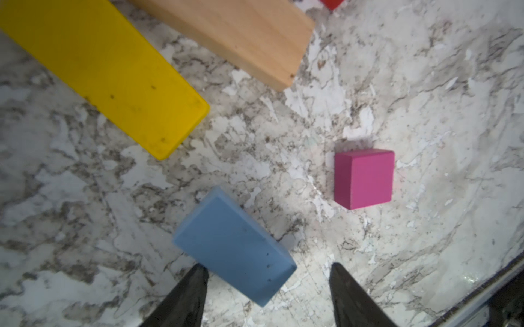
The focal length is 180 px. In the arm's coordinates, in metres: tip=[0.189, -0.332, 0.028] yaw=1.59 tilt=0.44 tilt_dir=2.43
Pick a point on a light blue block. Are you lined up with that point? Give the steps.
Light blue block: pixel (232, 243)
Spot straight below the gripper: (264, 270)
Gap right in the picture: about -0.016 m
Gap up in the picture: about 0.018 m
Picture right, in the arm's axes = (cos(yaw), sin(yaw)) = (cos(1.59), sin(1.59)) = (-0.019, 1.000)
Picture up, in the arm's axes = (-sin(yaw), cos(yaw)) = (-1.000, -0.019)
Move = gap right * picture right + gap up * picture up = -0.016 * (-0.019, 1.000) + 0.018 * (-1.000, -0.019) = (-0.018, -0.016) m
Target = tip + move = (0.189, -0.332) + (-0.018, -0.016) = (0.171, -0.348) m
Length of the move = sqrt((-0.018)^2 + (-0.016)^2) = 0.024 m
Lined up (within 0.02 m)? 0.024 >= 0.02, so no
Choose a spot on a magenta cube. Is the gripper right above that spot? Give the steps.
Magenta cube: pixel (364, 178)
Spot straight below the gripper: (264, 270)
Gap right in the picture: about 0.058 m
Gap up in the picture: about 0.043 m
Picture right, in the arm's axes = (cos(yaw), sin(yaw)) = (cos(1.59), sin(1.59)) = (-0.019, 1.000)
Picture up, in the arm's axes = (-sin(yaw), cos(yaw)) = (-1.000, -0.019)
Move = gap right * picture right + gap up * picture up = 0.058 * (-0.019, 1.000) + 0.043 * (-1.000, -0.019) = (-0.044, 0.057) m
Target = tip + move = (0.189, -0.332) + (-0.044, 0.057) = (0.145, -0.275) m
Length of the move = sqrt((-0.044)^2 + 0.057^2) = 0.072 m
Lined up (within 0.02 m)? 0.072 >= 0.02, so no
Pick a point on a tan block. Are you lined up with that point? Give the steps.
Tan block: pixel (235, 37)
Spot straight below the gripper: (264, 270)
Gap right in the picture: about -0.012 m
Gap up in the picture: about 0.102 m
Picture right, in the arm's axes = (cos(yaw), sin(yaw)) = (cos(1.59), sin(1.59)) = (-0.019, 1.000)
Picture up, in the arm's axes = (-sin(yaw), cos(yaw)) = (-1.000, -0.019)
Move = gap right * picture right + gap up * picture up = -0.012 * (-0.019, 1.000) + 0.102 * (-1.000, -0.019) = (-0.102, -0.014) m
Target = tip + move = (0.189, -0.332) + (-0.102, -0.014) = (0.087, -0.346) m
Length of the move = sqrt((-0.102)^2 + (-0.014)^2) = 0.103 m
Lined up (within 0.02 m)? 0.103 >= 0.02, so no
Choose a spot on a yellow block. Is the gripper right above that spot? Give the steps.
Yellow block: pixel (108, 71)
Spot straight below the gripper: (264, 270)
Gap right in the picture: about -0.058 m
Gap up in the picture: about 0.086 m
Picture right, in the arm's axes = (cos(yaw), sin(yaw)) = (cos(1.59), sin(1.59)) = (-0.019, 1.000)
Picture up, in the arm's axes = (-sin(yaw), cos(yaw)) = (-1.000, -0.019)
Move = gap right * picture right + gap up * picture up = -0.058 * (-0.019, 1.000) + 0.086 * (-1.000, -0.019) = (-0.085, -0.060) m
Target = tip + move = (0.189, -0.332) + (-0.085, -0.060) = (0.104, -0.392) m
Length of the move = sqrt((-0.085)^2 + (-0.060)^2) = 0.104 m
Lined up (within 0.02 m)? 0.104 >= 0.02, so no
